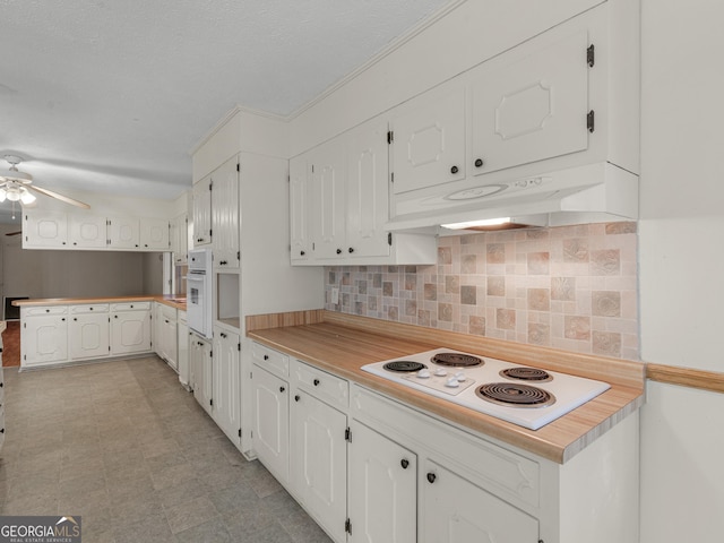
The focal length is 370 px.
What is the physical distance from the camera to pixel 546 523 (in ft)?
3.04

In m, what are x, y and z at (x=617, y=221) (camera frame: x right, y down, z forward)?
(0.96, -0.19, 1.38)

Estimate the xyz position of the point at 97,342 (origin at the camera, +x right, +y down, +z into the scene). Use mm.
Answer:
(-3659, 979, 5059)

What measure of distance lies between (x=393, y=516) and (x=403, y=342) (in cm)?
92

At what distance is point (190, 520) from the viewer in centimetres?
198

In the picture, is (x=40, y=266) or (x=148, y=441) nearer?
(x=148, y=441)

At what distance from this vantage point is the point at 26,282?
26.8 ft

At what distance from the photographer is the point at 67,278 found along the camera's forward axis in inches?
273

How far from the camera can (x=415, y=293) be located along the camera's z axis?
2.19m

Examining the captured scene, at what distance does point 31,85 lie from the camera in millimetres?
2285

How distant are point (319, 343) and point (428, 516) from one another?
1.09m

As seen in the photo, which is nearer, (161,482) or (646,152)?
(646,152)

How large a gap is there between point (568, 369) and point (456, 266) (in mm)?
715

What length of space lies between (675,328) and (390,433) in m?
1.08

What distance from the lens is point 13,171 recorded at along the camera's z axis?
12.1 ft

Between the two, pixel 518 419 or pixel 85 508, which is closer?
pixel 518 419

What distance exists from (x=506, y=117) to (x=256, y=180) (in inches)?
71.0

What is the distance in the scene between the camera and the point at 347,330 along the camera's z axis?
8.27 ft

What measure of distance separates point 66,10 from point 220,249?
163 cm

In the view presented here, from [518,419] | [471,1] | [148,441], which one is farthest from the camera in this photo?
[148,441]

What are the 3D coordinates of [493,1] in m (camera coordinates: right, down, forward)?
(0.52, -1.06, 1.43)

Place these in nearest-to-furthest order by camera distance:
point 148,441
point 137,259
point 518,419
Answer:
point 518,419, point 148,441, point 137,259

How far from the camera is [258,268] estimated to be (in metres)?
2.63
